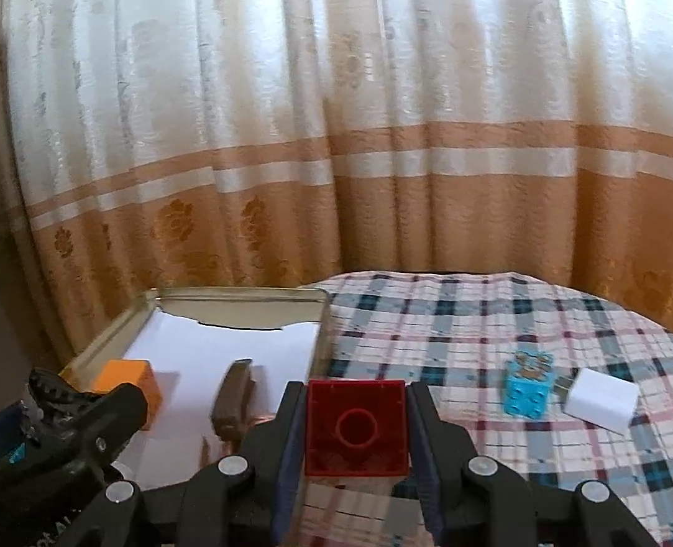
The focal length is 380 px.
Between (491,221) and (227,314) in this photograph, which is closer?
(227,314)

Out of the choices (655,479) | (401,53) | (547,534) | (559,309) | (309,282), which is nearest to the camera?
(547,534)

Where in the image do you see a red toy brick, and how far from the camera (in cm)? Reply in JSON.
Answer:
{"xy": [355, 429], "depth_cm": 10.8}

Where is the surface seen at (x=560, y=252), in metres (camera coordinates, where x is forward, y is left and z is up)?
(0.410, -0.274, 0.029)

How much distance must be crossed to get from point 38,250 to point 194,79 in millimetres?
619

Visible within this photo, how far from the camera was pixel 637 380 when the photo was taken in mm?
230

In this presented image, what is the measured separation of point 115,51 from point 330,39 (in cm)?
39.5

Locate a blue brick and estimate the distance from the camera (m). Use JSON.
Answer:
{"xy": [526, 391], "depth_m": 0.228}

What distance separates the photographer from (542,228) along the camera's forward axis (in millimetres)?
413

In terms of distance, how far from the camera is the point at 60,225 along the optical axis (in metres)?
0.752

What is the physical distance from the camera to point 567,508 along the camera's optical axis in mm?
58

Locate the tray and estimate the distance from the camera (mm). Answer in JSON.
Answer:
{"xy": [237, 293], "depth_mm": 370}

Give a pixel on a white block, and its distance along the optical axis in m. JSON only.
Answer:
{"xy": [601, 399], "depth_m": 0.205}

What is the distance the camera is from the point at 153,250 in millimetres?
644

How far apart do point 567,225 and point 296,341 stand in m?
0.338

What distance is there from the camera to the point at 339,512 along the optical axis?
0.190 meters

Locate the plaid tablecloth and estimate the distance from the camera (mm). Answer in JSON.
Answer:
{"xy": [655, 484], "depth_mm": 145}

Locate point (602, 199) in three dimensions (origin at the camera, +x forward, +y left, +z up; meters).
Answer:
(0.402, -0.343, 0.102)

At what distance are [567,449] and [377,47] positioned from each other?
1.551 ft

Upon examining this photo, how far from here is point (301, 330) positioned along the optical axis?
0.359 m

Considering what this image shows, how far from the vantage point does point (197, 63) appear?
1.868ft

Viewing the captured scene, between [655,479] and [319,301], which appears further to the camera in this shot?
[319,301]
